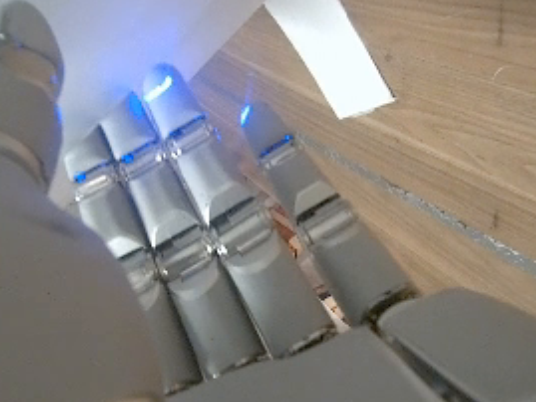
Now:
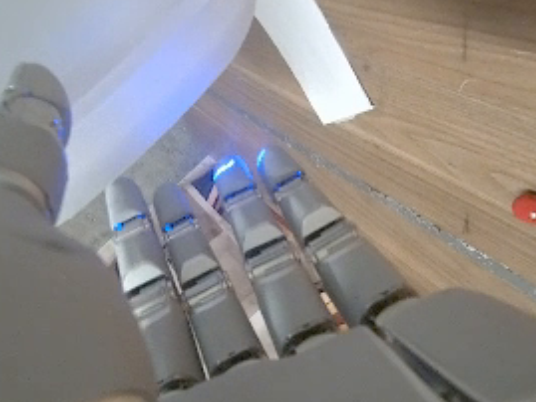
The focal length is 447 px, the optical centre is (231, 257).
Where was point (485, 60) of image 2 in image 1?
[523, 45]
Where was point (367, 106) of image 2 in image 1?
[388, 99]
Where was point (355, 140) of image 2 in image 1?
[374, 134]
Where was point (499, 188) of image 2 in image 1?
[534, 181]
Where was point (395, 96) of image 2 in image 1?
[419, 87]
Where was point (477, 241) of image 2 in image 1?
[507, 238]
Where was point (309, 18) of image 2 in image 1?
[325, 8]
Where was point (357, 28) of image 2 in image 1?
[378, 17]
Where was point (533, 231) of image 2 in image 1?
out of view
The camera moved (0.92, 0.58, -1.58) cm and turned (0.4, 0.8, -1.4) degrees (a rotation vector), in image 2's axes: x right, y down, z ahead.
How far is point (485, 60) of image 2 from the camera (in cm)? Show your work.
Match in image 1: (523, 45)
Lens distortion: small, but non-square pixels can throw off triangulation
Depth by eye ≈ 25.9 cm
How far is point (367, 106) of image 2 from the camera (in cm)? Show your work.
Match in image 1: (388, 99)
Lens distortion: small, but non-square pixels can throw off triangulation
Depth by eye ≈ 38.5 cm
